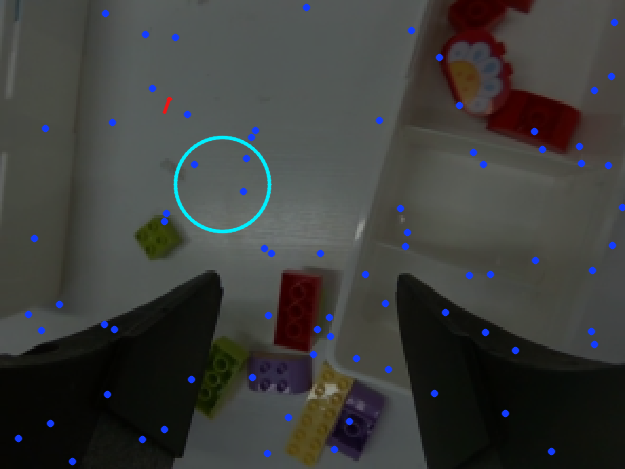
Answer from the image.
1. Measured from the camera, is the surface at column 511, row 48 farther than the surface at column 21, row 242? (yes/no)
no
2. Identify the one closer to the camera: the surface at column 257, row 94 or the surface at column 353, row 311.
surface at column 353, row 311
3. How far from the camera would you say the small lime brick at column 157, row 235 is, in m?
0.369
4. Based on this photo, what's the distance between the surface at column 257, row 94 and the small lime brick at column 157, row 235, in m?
0.167
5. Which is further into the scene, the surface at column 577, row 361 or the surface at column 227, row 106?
surface at column 227, row 106
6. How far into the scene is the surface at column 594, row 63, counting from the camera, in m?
0.298
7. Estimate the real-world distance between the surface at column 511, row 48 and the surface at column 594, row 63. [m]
0.063
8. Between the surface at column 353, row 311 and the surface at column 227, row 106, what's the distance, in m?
0.229
